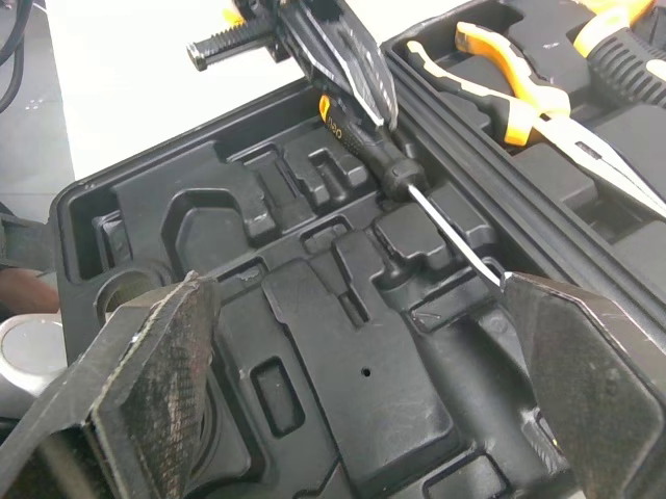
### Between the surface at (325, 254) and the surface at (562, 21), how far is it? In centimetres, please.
19.3

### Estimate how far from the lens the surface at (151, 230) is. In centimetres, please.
20.3

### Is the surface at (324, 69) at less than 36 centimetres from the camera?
Yes.

